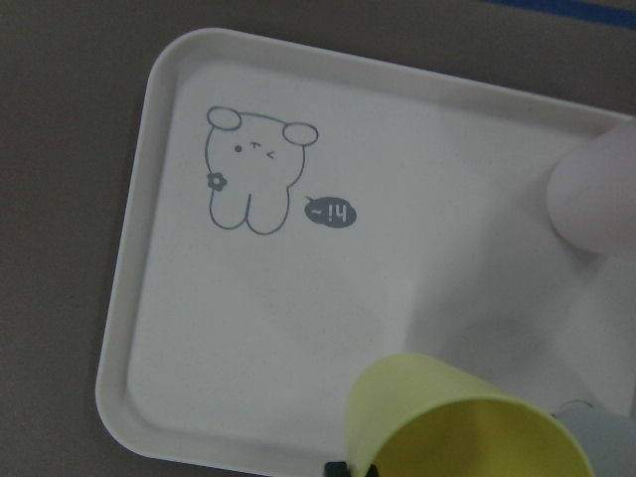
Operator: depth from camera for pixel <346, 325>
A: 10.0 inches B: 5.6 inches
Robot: A
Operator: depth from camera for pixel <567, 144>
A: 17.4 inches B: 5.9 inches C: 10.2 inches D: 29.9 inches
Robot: C
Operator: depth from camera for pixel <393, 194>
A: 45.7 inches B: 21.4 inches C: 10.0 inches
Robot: C
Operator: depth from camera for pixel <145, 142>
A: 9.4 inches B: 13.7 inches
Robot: A
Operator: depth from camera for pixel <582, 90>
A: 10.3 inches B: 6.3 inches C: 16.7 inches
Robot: A
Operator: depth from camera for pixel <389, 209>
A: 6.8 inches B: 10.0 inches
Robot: B
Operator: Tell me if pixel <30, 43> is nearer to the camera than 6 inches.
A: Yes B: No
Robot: B
